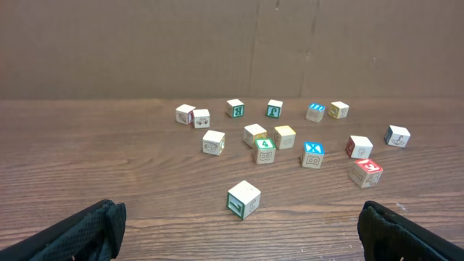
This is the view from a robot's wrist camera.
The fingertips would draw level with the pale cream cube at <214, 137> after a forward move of 283 mm.
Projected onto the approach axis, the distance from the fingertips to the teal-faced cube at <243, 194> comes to 155 mm.
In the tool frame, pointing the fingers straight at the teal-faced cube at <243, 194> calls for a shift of 14 mm right and 126 mm down.
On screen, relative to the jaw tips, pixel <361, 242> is lower.
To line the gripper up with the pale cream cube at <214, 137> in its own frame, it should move 30 mm left and 113 mm down.
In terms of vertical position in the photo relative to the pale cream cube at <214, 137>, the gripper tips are further down.
